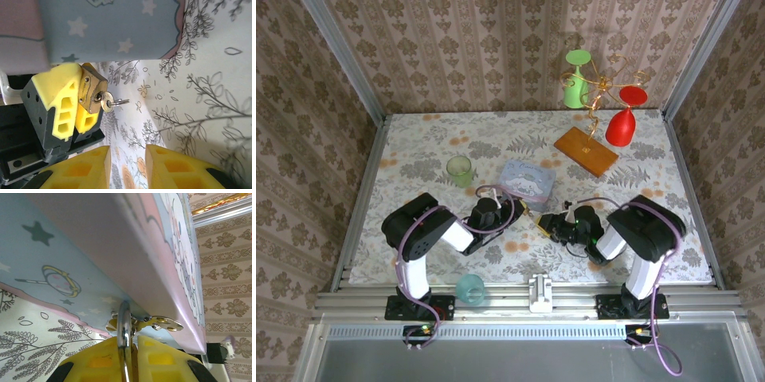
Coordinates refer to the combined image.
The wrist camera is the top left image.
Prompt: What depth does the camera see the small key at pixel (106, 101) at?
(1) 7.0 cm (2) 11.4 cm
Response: 2

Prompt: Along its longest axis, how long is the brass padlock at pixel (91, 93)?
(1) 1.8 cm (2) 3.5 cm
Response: 2

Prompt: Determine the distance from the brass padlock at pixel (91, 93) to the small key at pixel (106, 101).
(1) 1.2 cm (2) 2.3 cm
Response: 1

